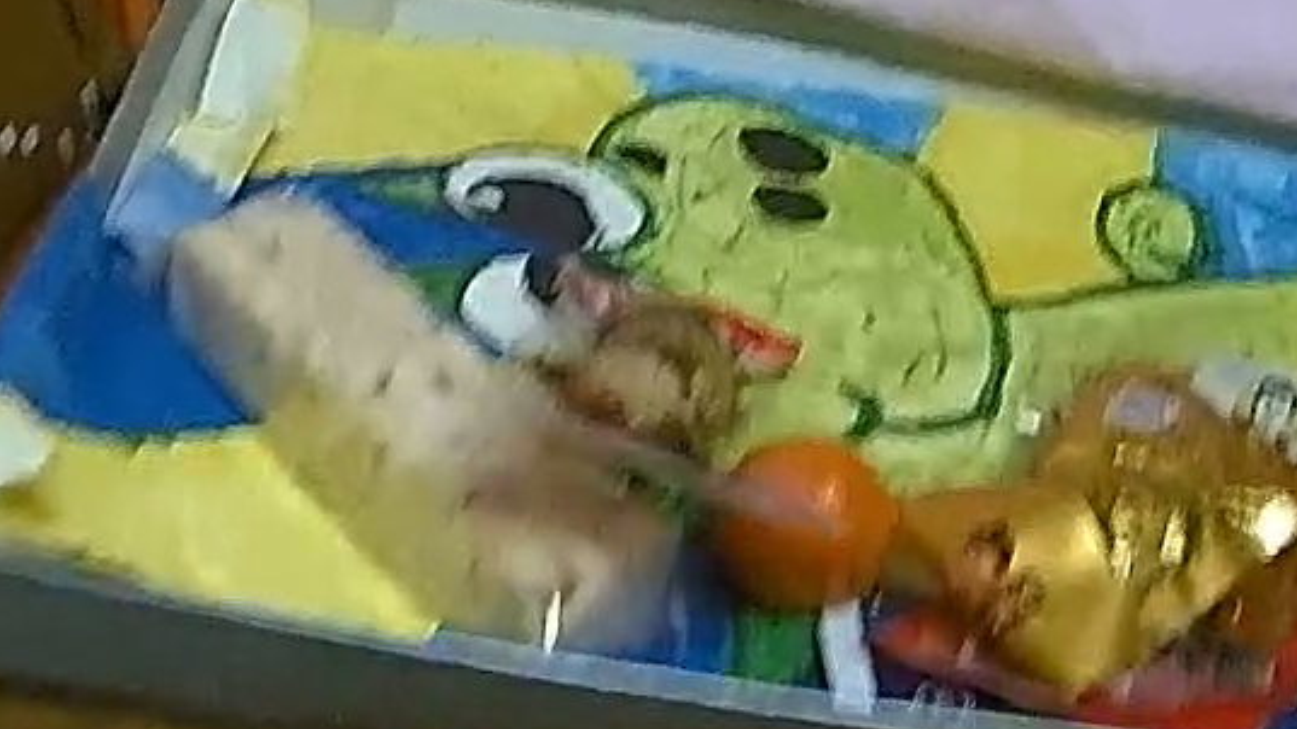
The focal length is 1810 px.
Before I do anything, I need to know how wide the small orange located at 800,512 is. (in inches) 1.5
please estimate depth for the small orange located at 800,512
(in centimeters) 34.0
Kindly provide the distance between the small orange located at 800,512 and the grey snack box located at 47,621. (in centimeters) 14.3
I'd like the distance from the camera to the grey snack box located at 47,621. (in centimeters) 31.9
